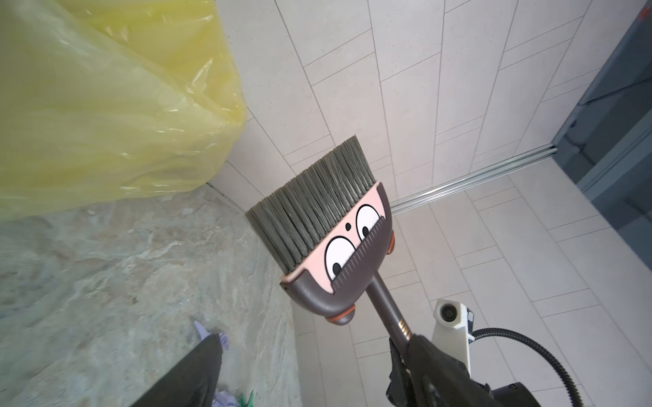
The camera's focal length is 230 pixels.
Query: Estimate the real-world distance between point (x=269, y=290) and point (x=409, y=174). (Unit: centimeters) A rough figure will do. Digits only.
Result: 55
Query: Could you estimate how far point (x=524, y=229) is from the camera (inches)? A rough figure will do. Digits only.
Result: 27
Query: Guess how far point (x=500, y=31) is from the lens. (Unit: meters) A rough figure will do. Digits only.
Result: 0.43
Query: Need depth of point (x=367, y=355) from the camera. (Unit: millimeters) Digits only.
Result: 733
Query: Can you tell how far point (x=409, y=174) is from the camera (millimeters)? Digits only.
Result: 731
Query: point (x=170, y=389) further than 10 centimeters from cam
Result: no
